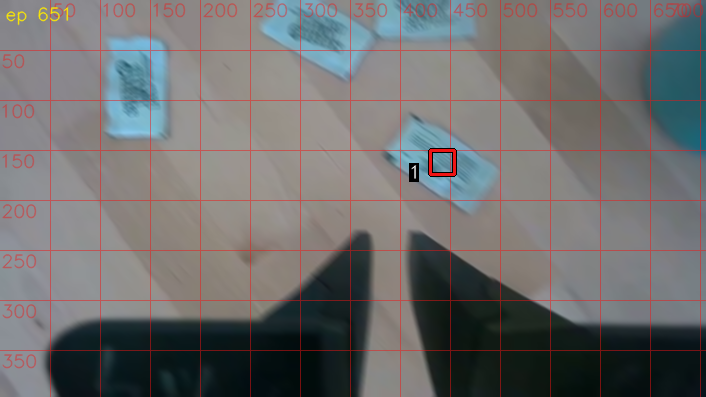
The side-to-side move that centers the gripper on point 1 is 1.7in to the right.
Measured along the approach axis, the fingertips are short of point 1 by 4.3in.
